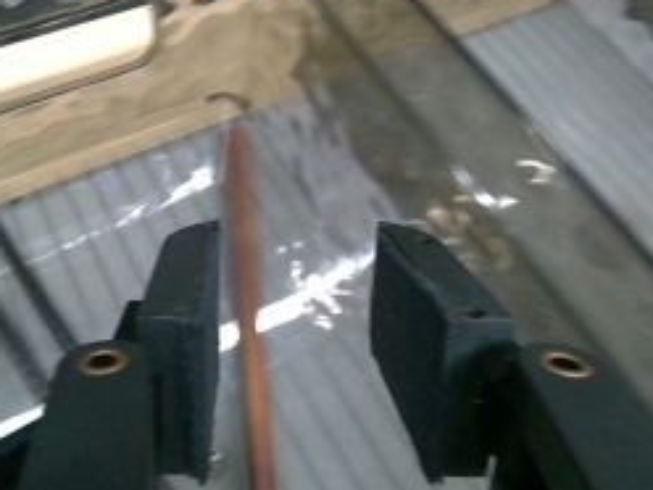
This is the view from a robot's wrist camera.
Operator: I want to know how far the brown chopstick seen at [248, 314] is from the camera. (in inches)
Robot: 7.6 inches
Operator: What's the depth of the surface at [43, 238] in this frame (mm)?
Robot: 190 millimetres
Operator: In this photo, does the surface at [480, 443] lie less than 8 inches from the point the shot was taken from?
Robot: yes
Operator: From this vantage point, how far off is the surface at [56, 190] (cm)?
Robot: 19.9 centimetres
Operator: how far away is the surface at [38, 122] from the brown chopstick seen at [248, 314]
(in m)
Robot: 0.100 metres
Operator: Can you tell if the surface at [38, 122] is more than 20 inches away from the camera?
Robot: no
